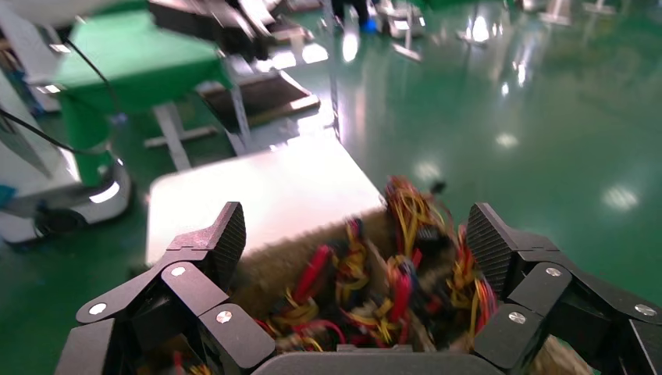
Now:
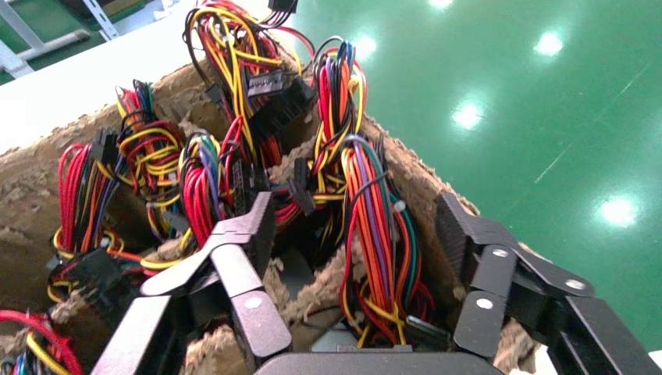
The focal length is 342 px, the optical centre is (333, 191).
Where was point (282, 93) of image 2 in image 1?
[434, 240]
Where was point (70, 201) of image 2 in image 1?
[311, 275]
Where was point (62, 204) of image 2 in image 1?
[305, 275]
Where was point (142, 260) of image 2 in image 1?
[352, 317]
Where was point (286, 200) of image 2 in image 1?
[430, 302]
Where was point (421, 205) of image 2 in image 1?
hidden
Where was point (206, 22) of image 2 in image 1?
[399, 195]
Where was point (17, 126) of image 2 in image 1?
[192, 201]
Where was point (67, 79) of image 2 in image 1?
[229, 174]
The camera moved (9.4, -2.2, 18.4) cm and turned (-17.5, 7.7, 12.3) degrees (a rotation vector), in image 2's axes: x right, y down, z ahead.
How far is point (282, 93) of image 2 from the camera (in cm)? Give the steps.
Match in image 1: (434, 240)
Lens distortion: small
Corrected for the turn = (434, 240) rotated by (17.5, -7.7, -12.3) degrees = (383, 118)
Shift in x = 383 - 282 = 101 px
Pixels from centre = 383 - 333 = 50 px
Depth = (focal length * move right - pixels from centre * move ahead) / shift = (342 * 9.4 - 50 * 18.4) / 101 = (3214.8 - 920) / 101 = 2294.8 / 101 = 22.7 cm
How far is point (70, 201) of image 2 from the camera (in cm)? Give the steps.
Match in image 1: (311, 275)
Lens distortion: small
Corrected for the turn = (311, 275) rotated by (17.5, -7.7, -12.3) degrees = (273, 178)
Shift in x = 273 - 70 = 203 px
Pixels from centre = 273 - 333 = -60 px
Depth = (focal length * move right - pixels from centre * move ahead) / shift = (342 * 9.4 - (-60) * 18.4) / 203 = (3214.8 - (-1104)) / 203 = 4318.8 / 203 = 21.3 cm
